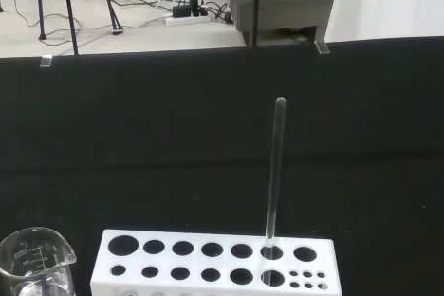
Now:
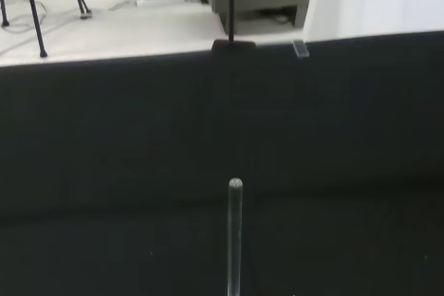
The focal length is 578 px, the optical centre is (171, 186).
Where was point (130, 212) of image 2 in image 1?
[178, 168]
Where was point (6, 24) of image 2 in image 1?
[43, 37]
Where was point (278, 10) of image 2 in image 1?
[298, 31]
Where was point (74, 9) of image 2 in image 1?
[106, 26]
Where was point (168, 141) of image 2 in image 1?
[209, 116]
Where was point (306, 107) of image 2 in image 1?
[327, 93]
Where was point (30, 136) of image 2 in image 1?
[93, 109]
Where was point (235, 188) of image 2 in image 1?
[281, 104]
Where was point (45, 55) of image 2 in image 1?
hidden
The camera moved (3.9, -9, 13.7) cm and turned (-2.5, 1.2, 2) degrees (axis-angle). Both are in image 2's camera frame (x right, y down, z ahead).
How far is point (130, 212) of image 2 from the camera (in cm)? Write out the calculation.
Match in image 1: (178, 168)
Lens distortion: small
With the camera's turn undone = (178, 168) rotated by (2.5, -1.2, -2) degrees = (165, 143)
Shift in y = 143 - 212 = -69 px
Pixels from centre = 143 - 186 = -43 px
Depth = (focal length · move down - pixels from centre · move ahead) / shift = (578 · (-9) - (-43) · 13.7) / (-69) = (-5202 - (-589.1)) / (-69) = -4612.9 / (-69) = 66.9 cm
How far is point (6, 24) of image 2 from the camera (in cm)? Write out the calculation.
Match in image 1: (43, 37)
Lens distortion: small
With the camera's turn undone = (43, 37) rotated by (2.5, -1.2, -2) degrees = (23, 14)
Shift in x = 23 - 6 = 17 px
Pixels from centre = 23 - 171 = -148 px
Depth = (focal length · move right - pixels from centre · move ahead) / shift = (578 · 3.9 - (-148) · 13.7) / 17 = (2254.2 - (-2027.6)) / 17 = 4281.8 / 17 = 251.9 cm
